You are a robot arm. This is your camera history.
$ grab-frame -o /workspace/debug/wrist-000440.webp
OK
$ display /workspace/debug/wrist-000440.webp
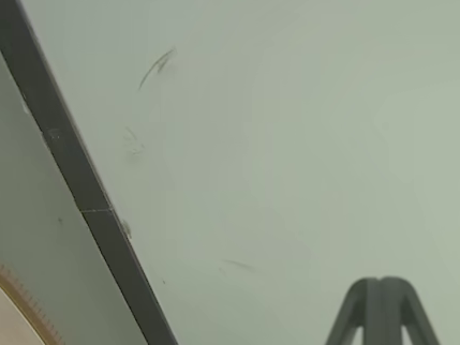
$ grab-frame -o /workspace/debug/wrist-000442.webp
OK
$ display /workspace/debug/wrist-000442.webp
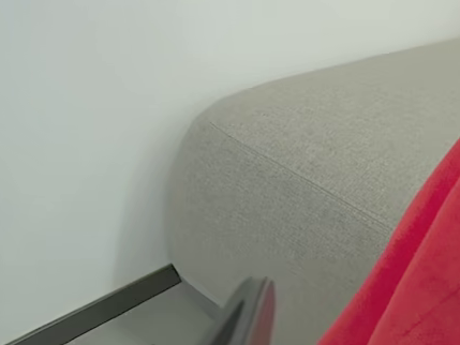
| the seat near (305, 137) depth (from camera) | 22.5 inches |
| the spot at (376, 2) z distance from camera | 33.4 inches |
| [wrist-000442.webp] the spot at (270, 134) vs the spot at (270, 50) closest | the spot at (270, 134) |
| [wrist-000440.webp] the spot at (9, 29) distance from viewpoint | 24.7 inches |
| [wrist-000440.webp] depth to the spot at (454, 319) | 23.7 inches |
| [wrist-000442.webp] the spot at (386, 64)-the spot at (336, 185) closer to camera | the spot at (336, 185) |
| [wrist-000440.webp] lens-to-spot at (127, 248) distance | 28.5 inches |
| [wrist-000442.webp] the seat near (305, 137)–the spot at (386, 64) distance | 11.0 inches |
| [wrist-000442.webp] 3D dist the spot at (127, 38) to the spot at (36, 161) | 6.2 inches |
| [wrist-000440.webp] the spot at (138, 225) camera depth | 27.7 inches |
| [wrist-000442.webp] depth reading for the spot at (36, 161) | 23.9 inches |
